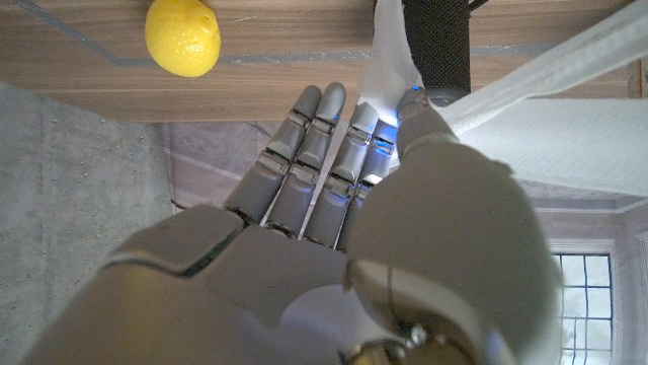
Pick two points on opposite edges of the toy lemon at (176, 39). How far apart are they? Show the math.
True size ~ 6.3 cm
Opposite edges: (145, 39), (220, 39)
Size in the image = 220 - 145 = 75 px
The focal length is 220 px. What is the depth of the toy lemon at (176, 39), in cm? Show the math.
Depth = focal length * true size / size in the image = 220 * 6.3 / 75 = 18.5 cm
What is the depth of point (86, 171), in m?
0.46
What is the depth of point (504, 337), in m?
0.04
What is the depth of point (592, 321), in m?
0.51
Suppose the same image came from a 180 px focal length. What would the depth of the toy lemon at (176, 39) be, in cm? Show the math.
Depth = focal length * true size / size in the image = 180 * 6.3 / 75 = 15.1 cm
